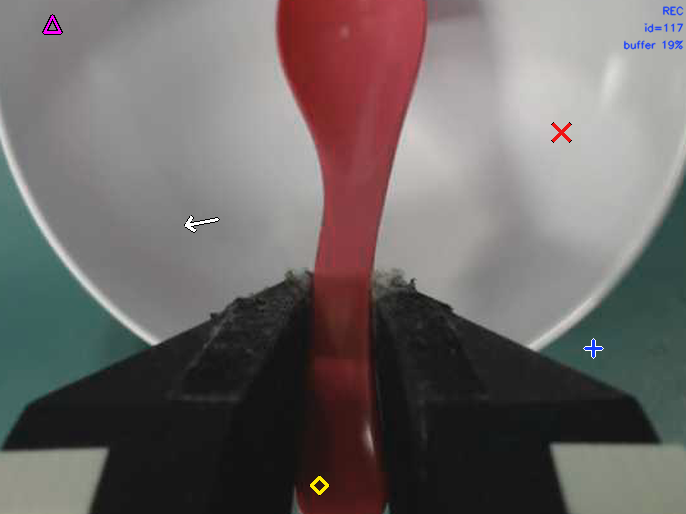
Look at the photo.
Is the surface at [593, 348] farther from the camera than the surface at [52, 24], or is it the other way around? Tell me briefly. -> The surface at [593, 348] is further away.
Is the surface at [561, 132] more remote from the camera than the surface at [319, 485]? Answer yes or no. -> yes
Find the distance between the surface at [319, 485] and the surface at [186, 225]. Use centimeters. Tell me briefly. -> I'd say 9.4 centimetres.
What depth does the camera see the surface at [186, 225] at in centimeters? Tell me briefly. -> Looks like 22.1 centimetres.
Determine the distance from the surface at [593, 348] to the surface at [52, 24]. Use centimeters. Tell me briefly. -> Roughly 17.3 centimetres.
